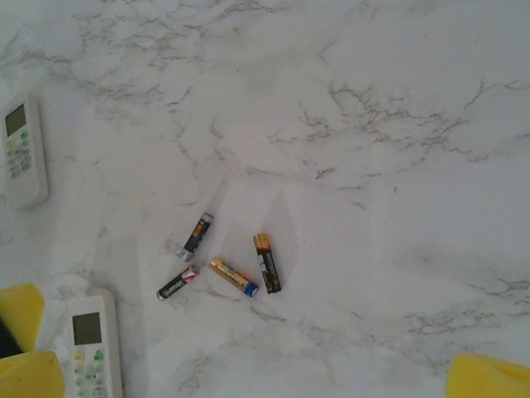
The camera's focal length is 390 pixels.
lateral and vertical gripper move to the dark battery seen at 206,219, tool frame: 3.8 cm to the left / 5.6 cm down.
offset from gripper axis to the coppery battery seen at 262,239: 0.5 cm to the right / 5.8 cm down.
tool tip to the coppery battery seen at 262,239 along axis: 18.0 cm.
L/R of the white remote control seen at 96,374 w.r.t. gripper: Left.
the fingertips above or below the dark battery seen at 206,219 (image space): Below.
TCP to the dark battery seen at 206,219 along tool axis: 21.0 cm.
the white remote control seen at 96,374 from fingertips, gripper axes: 13.9 cm to the left / 19.3 cm down / 18.4 cm forward.
